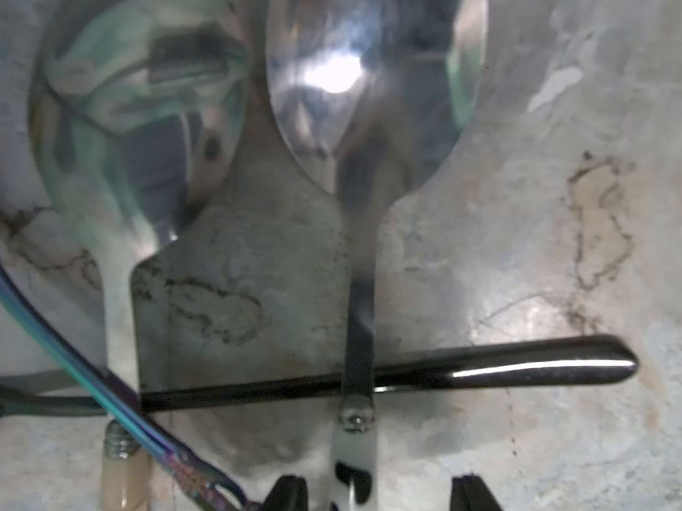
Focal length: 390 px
how far left-right is the cow-patterned handle at (353, 498) relative to the hand
Left: 6 millimeters
Fingertips to the spoon at (376, 27), what's the distance?
96 millimeters
What's the camera depth reading for the cow-patterned handle at (353, 498)?
86 millimeters
